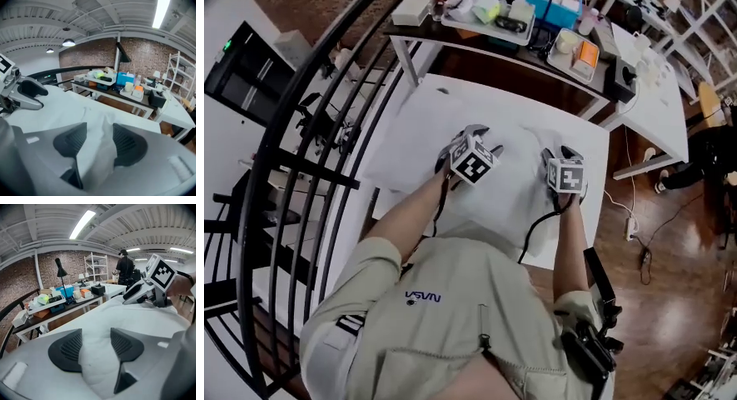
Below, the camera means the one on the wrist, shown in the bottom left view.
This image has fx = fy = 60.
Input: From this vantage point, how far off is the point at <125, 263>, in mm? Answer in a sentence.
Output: The scene depth at the point at <125, 263> is 1114 millimetres.
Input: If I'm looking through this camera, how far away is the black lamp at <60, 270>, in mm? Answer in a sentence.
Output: Measured from the camera, the black lamp at <60, 270> is 489 millimetres away.
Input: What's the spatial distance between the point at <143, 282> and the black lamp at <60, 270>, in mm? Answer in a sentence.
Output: The actual distance between the point at <143, 282> and the black lamp at <60, 270> is close to 682 millimetres.
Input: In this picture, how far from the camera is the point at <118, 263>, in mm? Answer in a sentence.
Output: The point at <118, 263> is at a depth of 1187 millimetres.
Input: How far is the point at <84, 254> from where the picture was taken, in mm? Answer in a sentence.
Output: The scene depth at the point at <84, 254> is 2360 millimetres.
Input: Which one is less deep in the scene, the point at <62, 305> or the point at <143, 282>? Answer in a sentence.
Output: Checking the point at <62, 305> against the point at <143, 282>, the one with less depth is the point at <143, 282>.
